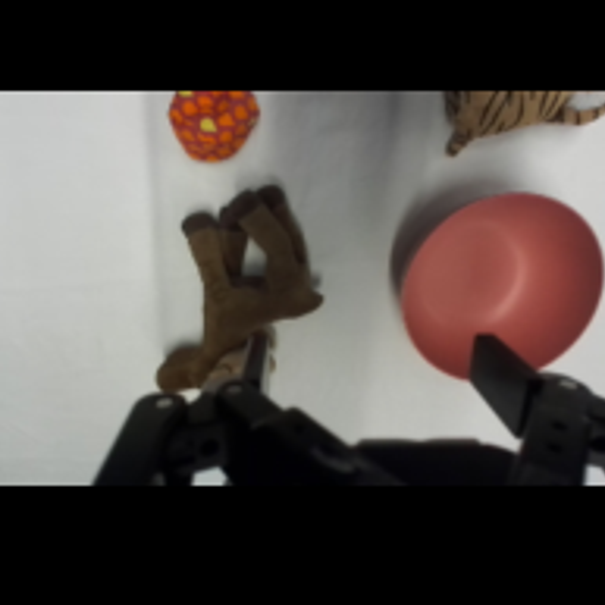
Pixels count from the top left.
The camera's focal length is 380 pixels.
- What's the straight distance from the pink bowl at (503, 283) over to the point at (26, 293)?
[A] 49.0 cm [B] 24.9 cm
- [A] 49.0 cm
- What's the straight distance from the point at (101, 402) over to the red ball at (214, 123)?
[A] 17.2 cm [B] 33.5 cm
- [B] 33.5 cm
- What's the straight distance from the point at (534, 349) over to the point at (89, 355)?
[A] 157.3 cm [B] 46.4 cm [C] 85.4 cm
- [B] 46.4 cm
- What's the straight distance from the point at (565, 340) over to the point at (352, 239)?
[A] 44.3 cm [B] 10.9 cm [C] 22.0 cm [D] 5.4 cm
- [C] 22.0 cm
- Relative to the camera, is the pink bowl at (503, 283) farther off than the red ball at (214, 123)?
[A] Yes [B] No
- [A] Yes
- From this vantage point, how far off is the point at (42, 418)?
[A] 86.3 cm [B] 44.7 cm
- [B] 44.7 cm
